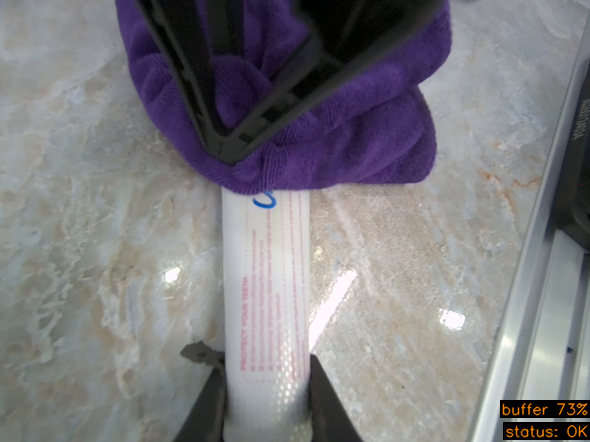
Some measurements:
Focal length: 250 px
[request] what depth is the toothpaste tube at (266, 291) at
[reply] 0.089m.
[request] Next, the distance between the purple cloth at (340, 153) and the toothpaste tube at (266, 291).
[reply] 0.064m.
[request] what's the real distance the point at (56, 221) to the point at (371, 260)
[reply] 0.141m.
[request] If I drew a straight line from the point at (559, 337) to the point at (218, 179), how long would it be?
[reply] 0.205m.
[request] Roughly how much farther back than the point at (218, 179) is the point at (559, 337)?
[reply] 0.056m.
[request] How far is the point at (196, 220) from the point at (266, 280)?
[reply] 0.042m.
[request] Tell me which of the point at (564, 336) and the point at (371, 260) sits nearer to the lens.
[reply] The point at (371, 260).
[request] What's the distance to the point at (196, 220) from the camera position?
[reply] 0.106m.
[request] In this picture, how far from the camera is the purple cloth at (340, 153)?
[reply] 0.112m.
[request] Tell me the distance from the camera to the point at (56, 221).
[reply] 0.089m.
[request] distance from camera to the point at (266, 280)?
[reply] 0.090m.
